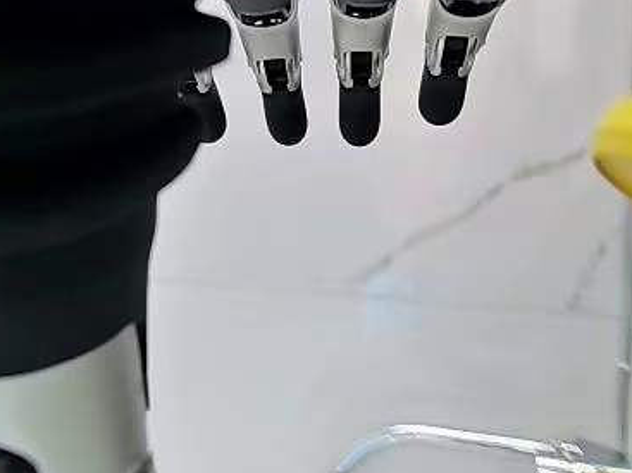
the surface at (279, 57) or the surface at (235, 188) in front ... The surface at (279, 57)
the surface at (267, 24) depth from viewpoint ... 5.8 in
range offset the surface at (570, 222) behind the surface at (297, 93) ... 16.7 in
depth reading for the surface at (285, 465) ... 29.6 in
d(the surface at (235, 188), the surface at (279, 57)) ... 23.4 in
